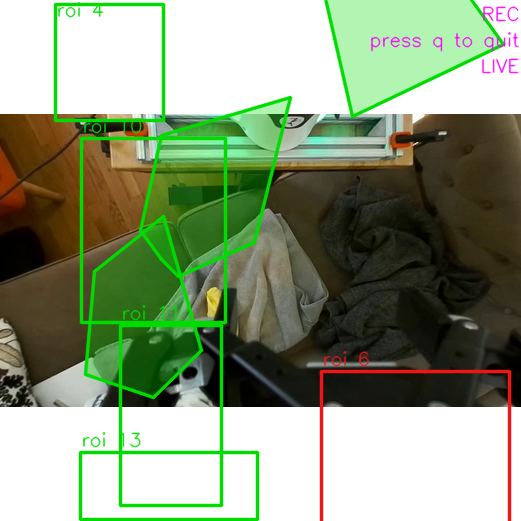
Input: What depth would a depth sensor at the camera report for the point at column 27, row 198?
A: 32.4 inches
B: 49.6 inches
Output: B
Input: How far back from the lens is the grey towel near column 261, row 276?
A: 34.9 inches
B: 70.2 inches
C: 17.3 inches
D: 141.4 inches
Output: A
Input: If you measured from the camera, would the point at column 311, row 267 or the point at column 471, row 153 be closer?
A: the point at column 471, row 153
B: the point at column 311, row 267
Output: A
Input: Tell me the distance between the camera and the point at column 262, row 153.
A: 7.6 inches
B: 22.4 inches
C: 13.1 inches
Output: B
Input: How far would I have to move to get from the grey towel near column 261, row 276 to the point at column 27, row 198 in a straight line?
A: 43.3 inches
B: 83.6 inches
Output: A
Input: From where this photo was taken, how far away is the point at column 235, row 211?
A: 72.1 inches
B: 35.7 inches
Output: B
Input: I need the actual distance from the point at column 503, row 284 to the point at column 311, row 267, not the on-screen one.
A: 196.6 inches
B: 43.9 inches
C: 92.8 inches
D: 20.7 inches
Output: D
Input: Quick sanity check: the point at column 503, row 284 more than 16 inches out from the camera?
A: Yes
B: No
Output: A
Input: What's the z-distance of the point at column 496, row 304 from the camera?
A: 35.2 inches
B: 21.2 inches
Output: A
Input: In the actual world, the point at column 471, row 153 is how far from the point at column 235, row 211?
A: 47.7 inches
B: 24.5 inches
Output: B
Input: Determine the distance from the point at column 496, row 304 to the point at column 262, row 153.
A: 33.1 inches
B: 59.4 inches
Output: A
